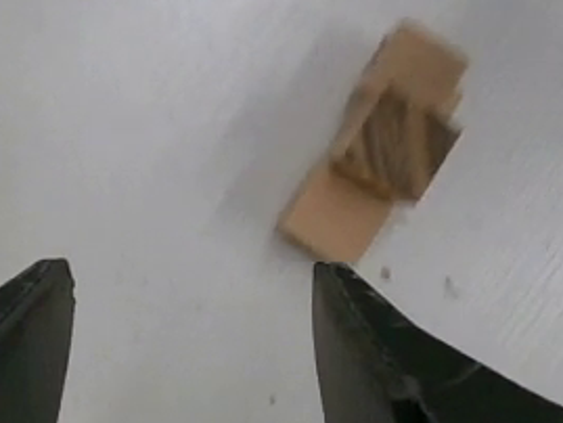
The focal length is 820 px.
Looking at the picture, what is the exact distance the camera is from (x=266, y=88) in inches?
13.48

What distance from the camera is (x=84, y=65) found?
13.17 inches

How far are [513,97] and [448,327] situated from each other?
0.101 metres

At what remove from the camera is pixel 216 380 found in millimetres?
344

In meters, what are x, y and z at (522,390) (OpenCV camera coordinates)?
(0.026, 0.019, 0.090)

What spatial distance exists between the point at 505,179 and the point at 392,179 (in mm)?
99

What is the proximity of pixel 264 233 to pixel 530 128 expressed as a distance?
121 millimetres

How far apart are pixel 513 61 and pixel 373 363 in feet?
0.927

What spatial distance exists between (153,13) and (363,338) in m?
0.259

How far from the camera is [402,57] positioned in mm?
303

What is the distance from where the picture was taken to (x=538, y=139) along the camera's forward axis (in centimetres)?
35.4

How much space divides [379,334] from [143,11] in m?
0.260

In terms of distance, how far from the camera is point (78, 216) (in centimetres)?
33.6

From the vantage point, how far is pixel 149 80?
33.7cm

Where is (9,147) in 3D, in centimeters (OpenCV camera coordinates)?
(-11.3, -2.7, 33.2)

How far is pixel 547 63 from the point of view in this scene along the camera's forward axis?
13.93 inches

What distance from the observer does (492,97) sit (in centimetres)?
35.2

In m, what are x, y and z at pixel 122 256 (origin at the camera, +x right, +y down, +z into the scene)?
(-0.067, 0.019, 0.338)
